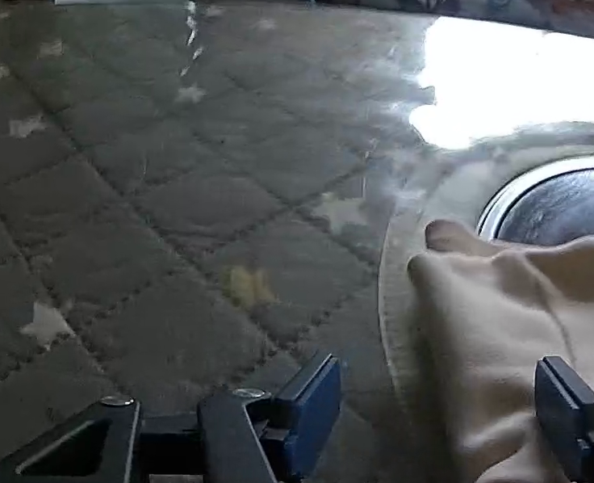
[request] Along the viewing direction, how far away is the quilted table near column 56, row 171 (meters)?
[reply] approximately 0.293 meters
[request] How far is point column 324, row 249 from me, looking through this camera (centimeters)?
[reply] approximately 25.0 centimeters
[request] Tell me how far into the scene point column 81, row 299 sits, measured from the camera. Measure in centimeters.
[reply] approximately 22.5 centimeters
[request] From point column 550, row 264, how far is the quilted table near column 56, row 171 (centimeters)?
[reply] approximately 23.7 centimeters
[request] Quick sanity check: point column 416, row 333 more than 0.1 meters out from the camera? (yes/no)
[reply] yes
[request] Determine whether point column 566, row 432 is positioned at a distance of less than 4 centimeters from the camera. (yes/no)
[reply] no
